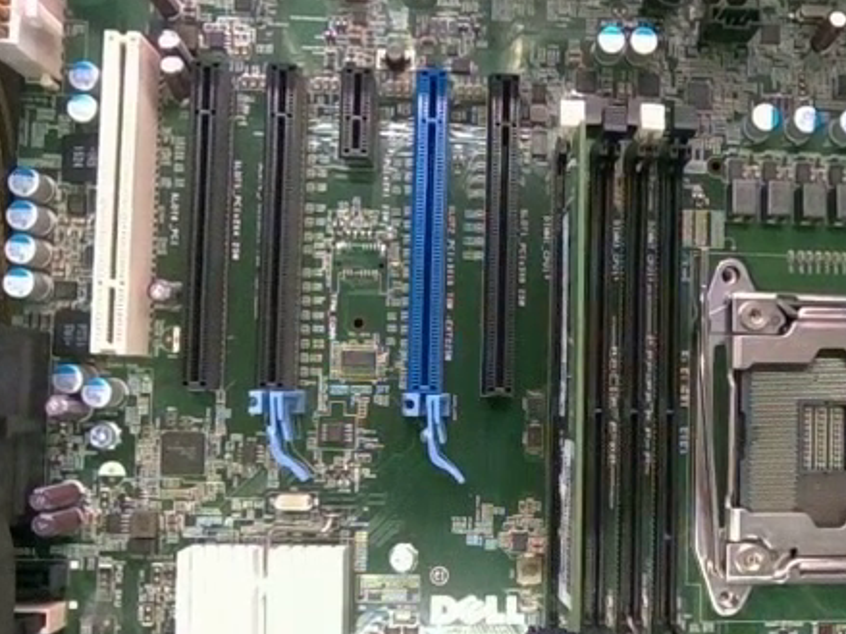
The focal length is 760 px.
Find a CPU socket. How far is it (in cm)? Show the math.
Pixel: (831, 430)
Opposite edges: (830, 297), (830, 582)
Size in pixels = 582 - 297 = 285 px
Actual size ≈ 8.3 cm
Depth = focal length × actual size / size in pixels = 760 × 8.3 / 285 = 22.1 cm
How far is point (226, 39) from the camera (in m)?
0.22
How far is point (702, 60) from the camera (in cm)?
22.7
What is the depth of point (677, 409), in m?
0.22
